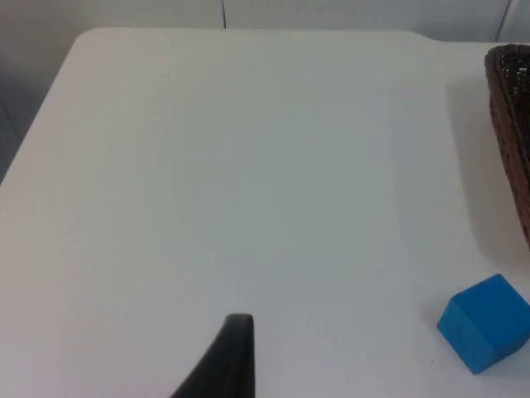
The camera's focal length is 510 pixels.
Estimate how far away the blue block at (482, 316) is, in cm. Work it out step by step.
Real size ≈ 5.9 cm
Edge pixels: (463, 291), (511, 353)
Size in the image = √((511 - 463)² + (353 - 291)²) = 78 px
Distance = focal length · real size / size in the image = 510 · 5.9 / 78 = 38.6 cm
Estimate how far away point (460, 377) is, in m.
0.410
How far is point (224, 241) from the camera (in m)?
0.497
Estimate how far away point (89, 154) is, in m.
0.578
